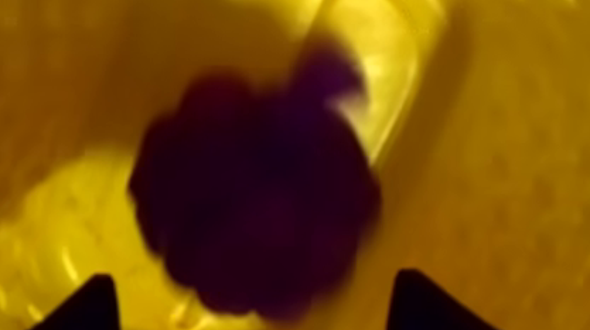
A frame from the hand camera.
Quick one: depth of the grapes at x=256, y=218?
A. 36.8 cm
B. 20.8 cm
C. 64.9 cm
B.

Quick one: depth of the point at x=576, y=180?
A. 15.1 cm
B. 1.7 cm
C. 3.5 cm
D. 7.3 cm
A.

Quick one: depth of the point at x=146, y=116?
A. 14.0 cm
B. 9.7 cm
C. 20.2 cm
C.

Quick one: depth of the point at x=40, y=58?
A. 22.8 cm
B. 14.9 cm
B.

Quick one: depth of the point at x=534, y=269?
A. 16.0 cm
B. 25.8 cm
A.

